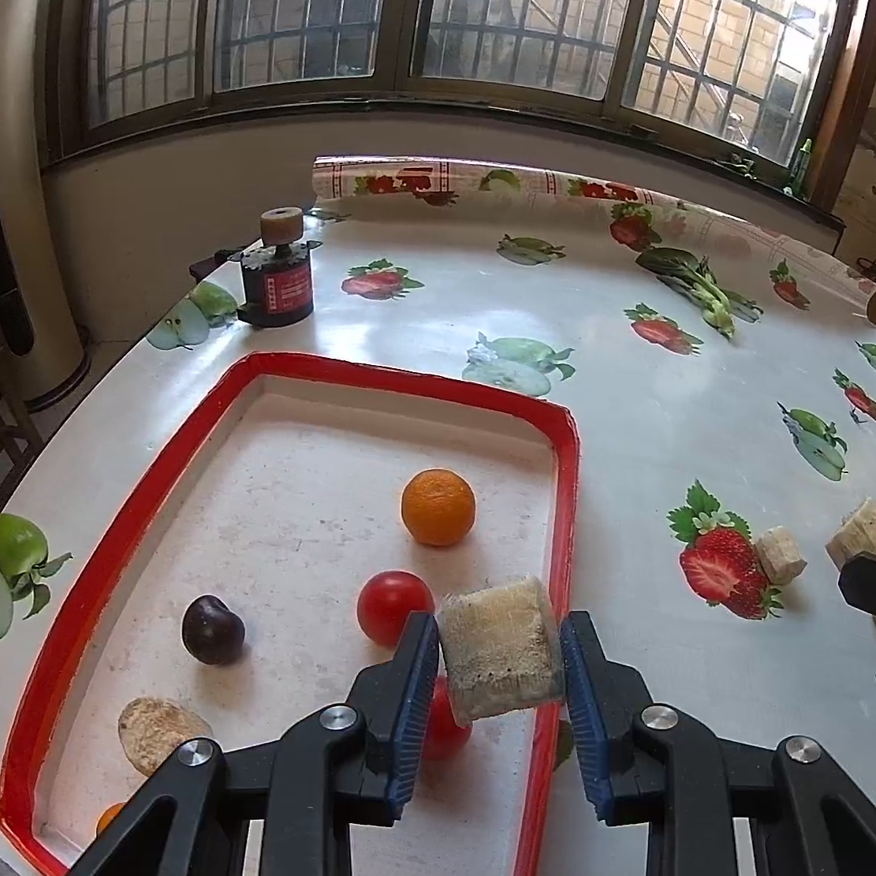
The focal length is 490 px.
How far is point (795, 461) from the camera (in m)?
0.325
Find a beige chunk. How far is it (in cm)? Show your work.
Pixel: (501, 650)
Edge pixels: (445, 663), (557, 637)
Apparent span = √((557 - 445)² + (663 - 637)²) = 115 px
Actual span ≈ 2.6 cm
Depth = focal length · actual span / apparent span = 490 · 2.6 / 115 = 11.1 cm
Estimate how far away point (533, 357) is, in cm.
35.4
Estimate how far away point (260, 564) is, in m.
0.207
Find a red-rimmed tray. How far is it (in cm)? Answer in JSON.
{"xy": [452, 404], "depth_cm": 27.8}
